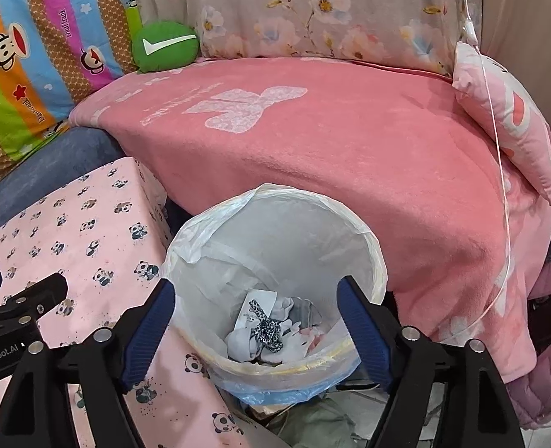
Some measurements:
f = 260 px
the lined bin @ 275,204 distance from viewpoint (centimetres): 36.5
real distance the trash @ 266,332 to the pink blanket @ 337,155 (centimetres): 29.8
the pink blanket @ 337,155 z distance from camera (centimetres): 37.1
the trash @ 266,332 vs the surface at 374,361 nearer camera: surface at 374,361
distance from the lined bin @ 275,204 to the surface at 274,427 (centimetres): 53.4
the surface at 242,107 range from camera (centimetres): 51.8
more distant of the surface at 353,182 / the surface at 405,75: surface at 405,75
